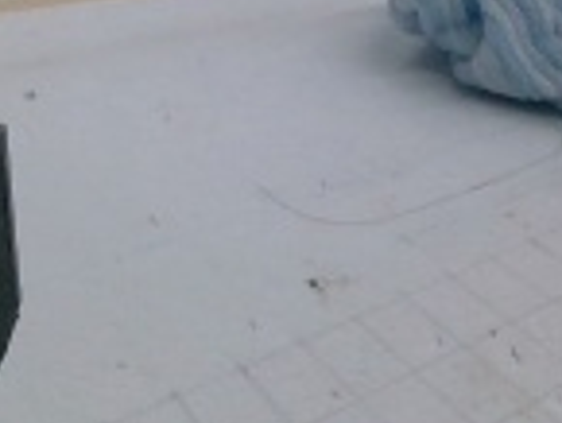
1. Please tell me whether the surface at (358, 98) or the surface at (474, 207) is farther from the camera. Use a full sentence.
Between the surface at (358, 98) and the surface at (474, 207), the greater distance from the camera belongs to the surface at (358, 98).
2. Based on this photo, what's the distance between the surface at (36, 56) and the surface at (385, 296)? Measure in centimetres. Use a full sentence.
The surface at (36, 56) and the surface at (385, 296) sit about 20.6 centimetres from each other.
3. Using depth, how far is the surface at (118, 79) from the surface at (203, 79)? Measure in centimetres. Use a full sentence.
The surface at (118, 79) and the surface at (203, 79) sit about 3.7 centimetres from each other.
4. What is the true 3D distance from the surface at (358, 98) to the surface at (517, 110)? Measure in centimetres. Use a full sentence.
Going straight from the surface at (358, 98) to the surface at (517, 110) covers 7.0 centimetres.
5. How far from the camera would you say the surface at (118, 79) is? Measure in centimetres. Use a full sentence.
From the viewpoint of this photo, the surface at (118, 79) is 35.9 centimetres away.
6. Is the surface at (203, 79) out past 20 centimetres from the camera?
yes
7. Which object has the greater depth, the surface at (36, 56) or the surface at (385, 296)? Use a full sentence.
Checking the surface at (36, 56) against the surface at (385, 296), the farther from the camera turns out to be the surface at (36, 56).
